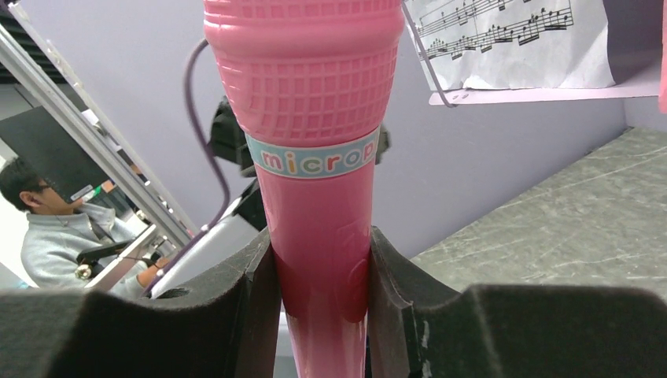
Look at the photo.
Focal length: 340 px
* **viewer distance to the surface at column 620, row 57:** 14 centimetres
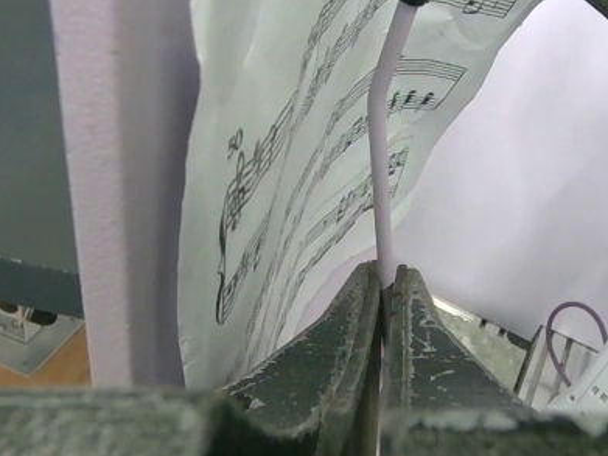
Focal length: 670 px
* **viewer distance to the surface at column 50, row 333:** 79 centimetres
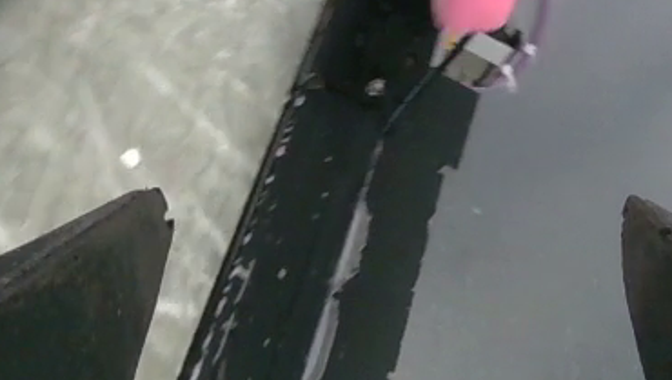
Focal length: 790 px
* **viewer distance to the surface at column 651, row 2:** 67 centimetres
